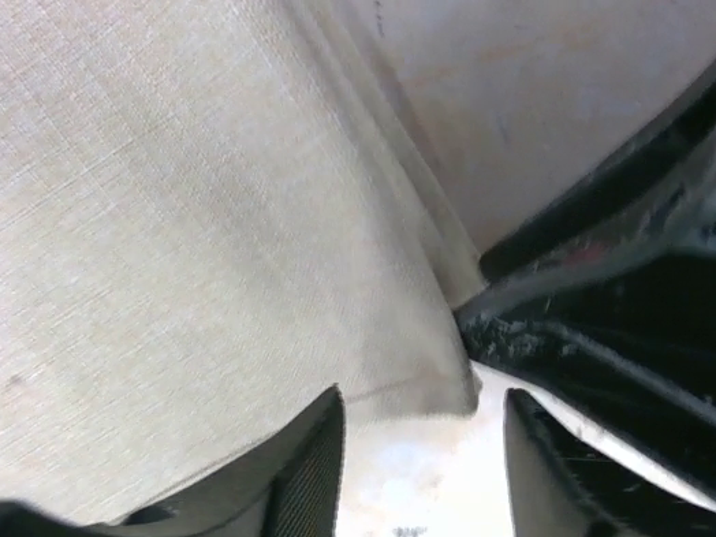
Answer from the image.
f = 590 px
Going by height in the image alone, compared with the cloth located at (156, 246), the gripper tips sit lower.
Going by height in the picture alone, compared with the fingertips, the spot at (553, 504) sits lower.
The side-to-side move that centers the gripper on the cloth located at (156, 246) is 7.3 cm left.
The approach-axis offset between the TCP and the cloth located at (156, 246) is 3.9 cm.
